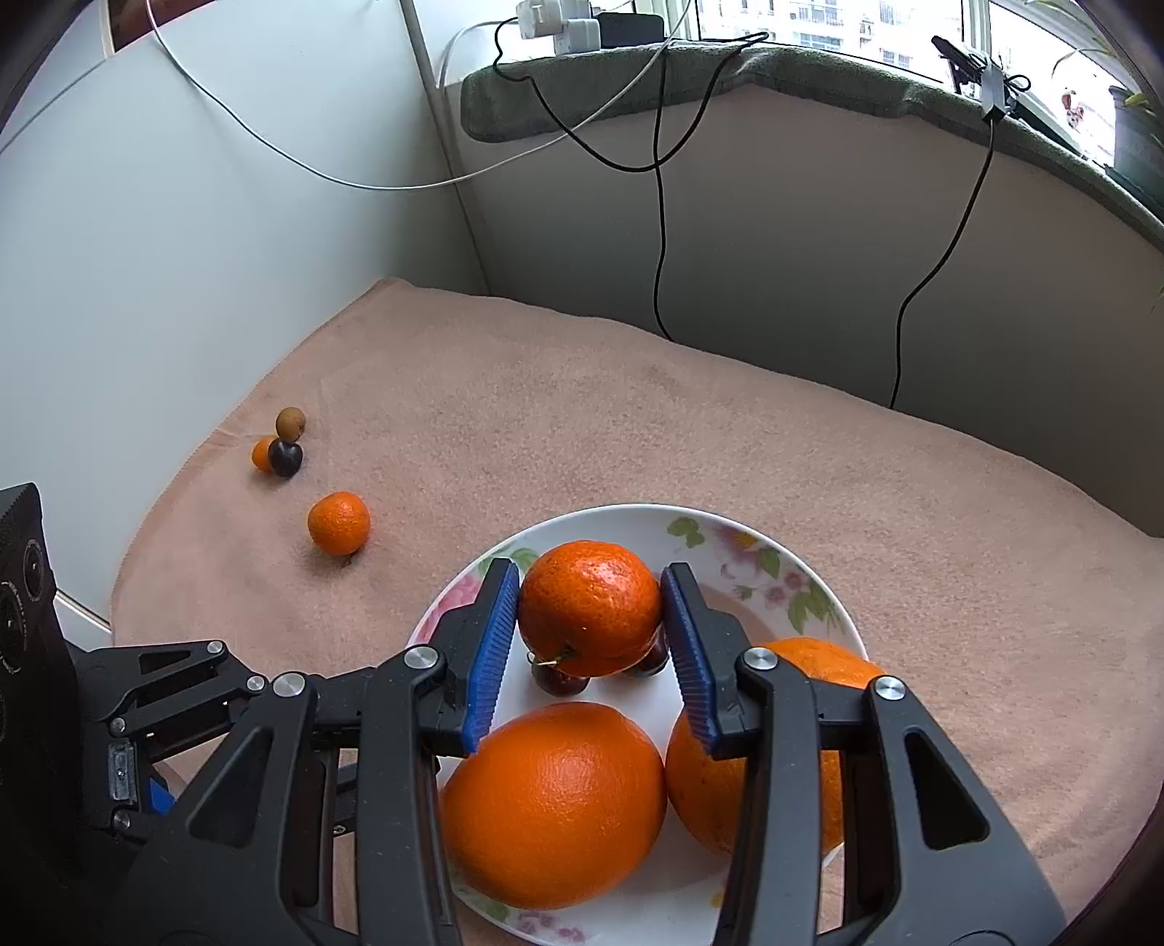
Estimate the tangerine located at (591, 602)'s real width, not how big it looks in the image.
3.6 centimeters
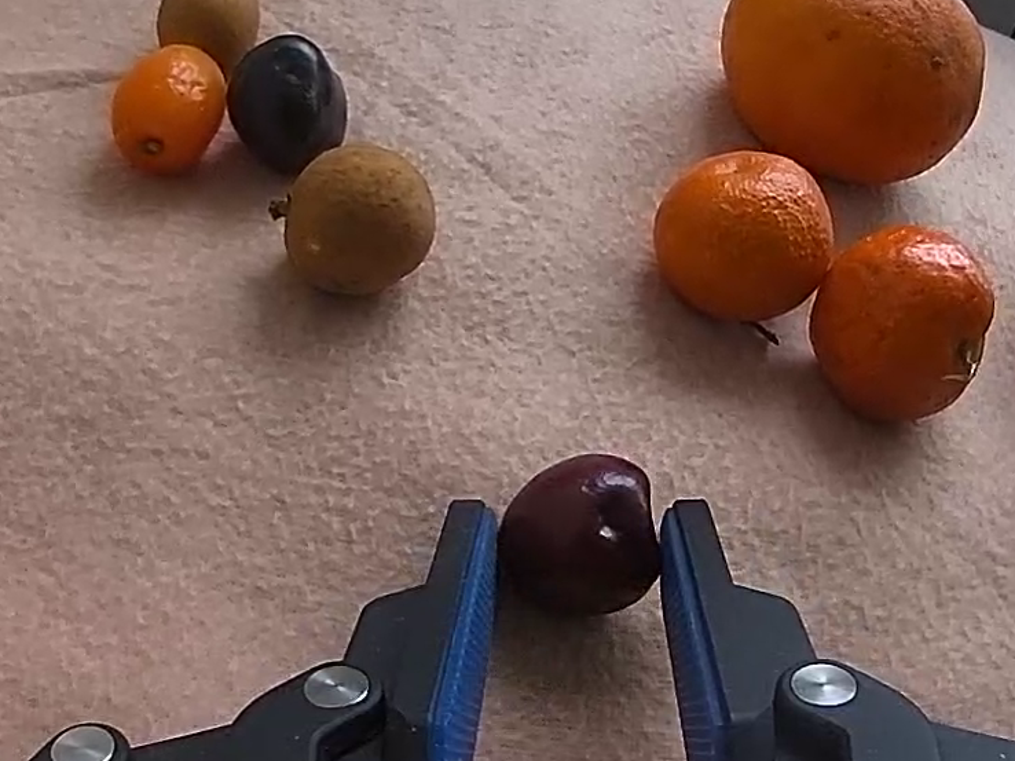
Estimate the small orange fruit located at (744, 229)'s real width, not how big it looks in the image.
3.6 centimeters
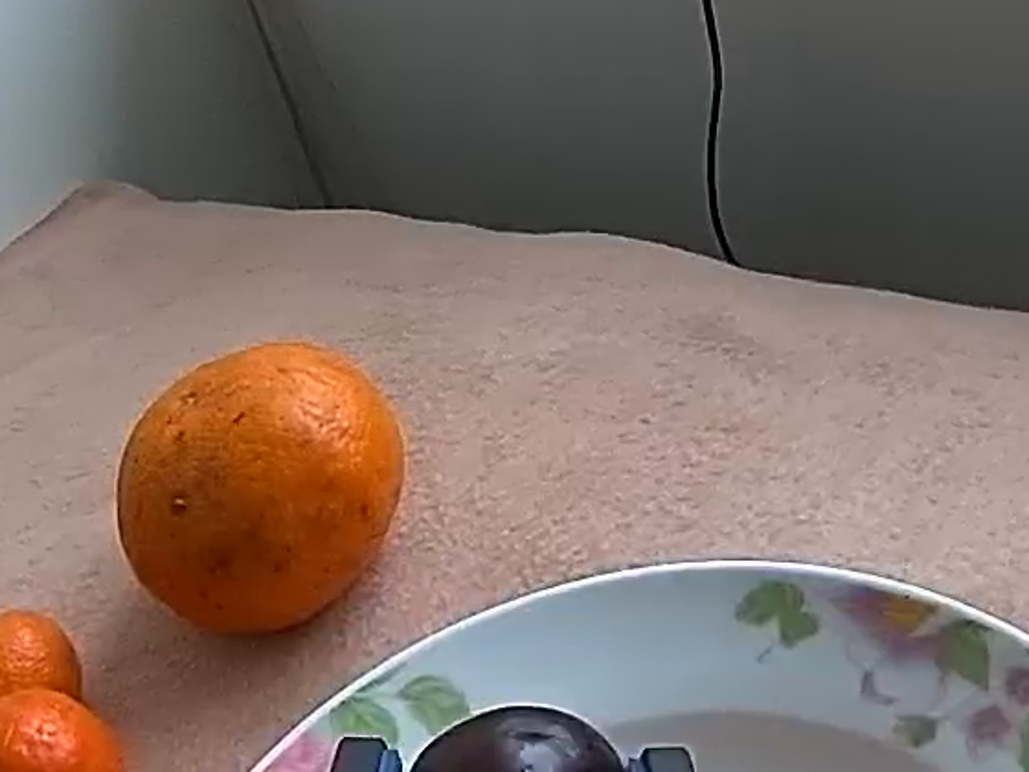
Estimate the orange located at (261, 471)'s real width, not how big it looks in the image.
6.9 centimeters
